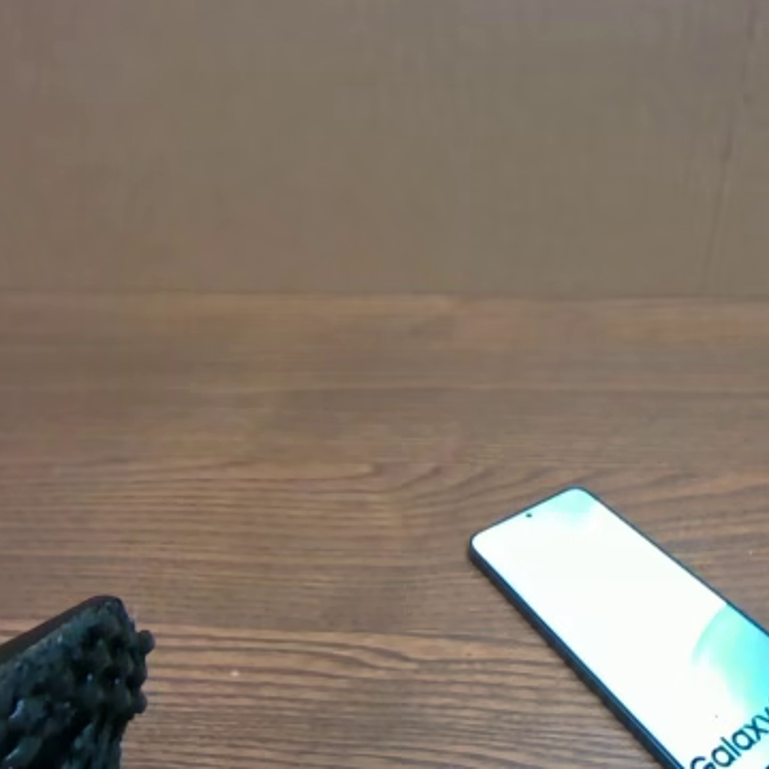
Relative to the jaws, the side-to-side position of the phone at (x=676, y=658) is 8.3 cm to the right.
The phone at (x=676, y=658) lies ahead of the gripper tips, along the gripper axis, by 13.1 cm.
